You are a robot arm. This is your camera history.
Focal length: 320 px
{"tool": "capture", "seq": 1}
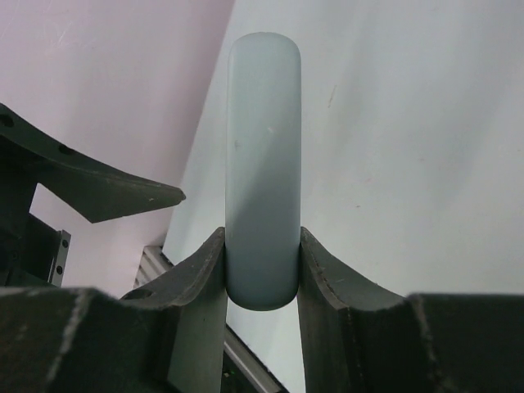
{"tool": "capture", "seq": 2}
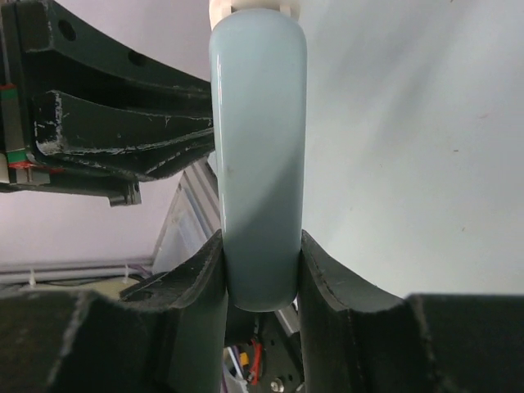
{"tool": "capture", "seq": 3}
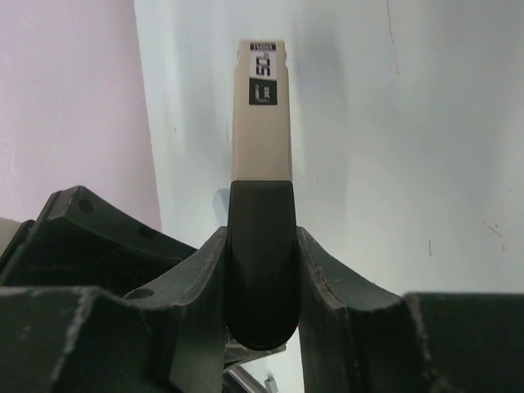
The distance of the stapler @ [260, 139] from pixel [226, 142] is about 9 in.
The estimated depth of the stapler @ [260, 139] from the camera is 6 in.
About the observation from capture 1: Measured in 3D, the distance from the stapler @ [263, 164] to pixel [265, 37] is 2 in.
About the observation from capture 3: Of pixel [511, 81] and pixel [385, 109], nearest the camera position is pixel [511, 81].
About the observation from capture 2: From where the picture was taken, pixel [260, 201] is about 4 in away.
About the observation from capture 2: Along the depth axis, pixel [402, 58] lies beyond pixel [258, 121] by 6 in.
